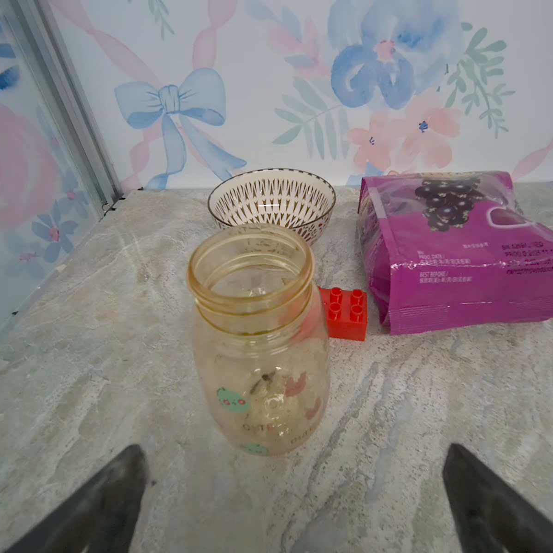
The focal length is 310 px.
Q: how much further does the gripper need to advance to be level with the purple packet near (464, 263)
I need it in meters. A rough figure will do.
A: About 0.12 m along the axis.
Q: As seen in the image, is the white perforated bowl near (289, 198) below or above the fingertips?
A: In the image, the white perforated bowl near (289, 198) is above the fingertips.
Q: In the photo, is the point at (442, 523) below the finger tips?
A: Yes.
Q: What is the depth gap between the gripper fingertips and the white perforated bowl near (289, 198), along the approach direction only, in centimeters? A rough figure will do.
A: Roughly 26 cm ahead of the tips.
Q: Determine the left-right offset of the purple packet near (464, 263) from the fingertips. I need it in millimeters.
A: 108 mm to the right, roughly.
